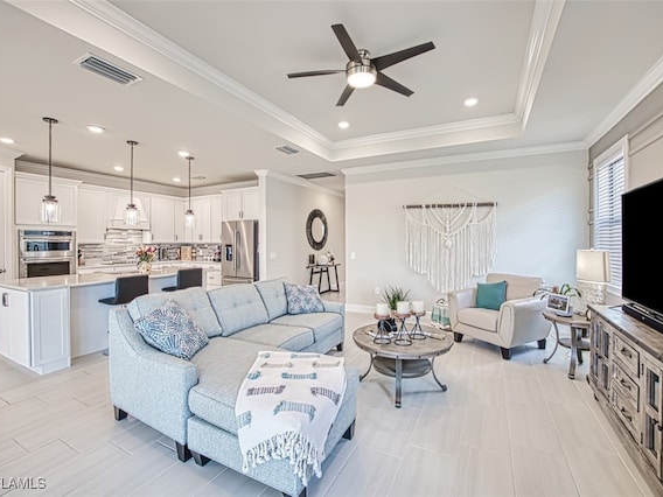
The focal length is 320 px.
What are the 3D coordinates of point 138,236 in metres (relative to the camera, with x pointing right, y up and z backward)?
(-4.19, 0.27, -7.05)

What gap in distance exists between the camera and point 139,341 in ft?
7.33

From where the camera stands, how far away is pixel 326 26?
2.47m

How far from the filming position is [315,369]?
200 centimetres

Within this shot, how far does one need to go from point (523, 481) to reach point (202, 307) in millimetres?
2652

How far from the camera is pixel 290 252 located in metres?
6.78

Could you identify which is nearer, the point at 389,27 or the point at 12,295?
the point at 389,27

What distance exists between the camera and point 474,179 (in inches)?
200

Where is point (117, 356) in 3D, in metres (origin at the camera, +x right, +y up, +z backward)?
(-1.54, -0.78, -2.34)

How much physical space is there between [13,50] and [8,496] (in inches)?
113

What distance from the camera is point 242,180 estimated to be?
7.20m

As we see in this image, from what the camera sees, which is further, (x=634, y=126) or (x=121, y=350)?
(x=634, y=126)

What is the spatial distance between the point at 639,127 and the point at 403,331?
9.53ft

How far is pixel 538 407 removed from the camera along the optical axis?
2560 mm

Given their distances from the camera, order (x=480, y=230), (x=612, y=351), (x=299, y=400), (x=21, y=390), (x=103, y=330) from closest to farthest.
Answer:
1. (x=299, y=400)
2. (x=612, y=351)
3. (x=21, y=390)
4. (x=103, y=330)
5. (x=480, y=230)

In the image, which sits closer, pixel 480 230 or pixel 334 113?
pixel 334 113

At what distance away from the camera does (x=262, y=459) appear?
1543 millimetres

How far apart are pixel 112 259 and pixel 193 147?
11.6 feet

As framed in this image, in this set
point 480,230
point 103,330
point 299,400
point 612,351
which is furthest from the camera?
point 480,230

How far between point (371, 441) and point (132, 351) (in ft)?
5.65

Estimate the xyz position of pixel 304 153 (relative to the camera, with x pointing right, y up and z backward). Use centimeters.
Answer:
(-42, 146, -494)

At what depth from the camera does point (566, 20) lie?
199cm

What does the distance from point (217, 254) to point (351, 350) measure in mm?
4663
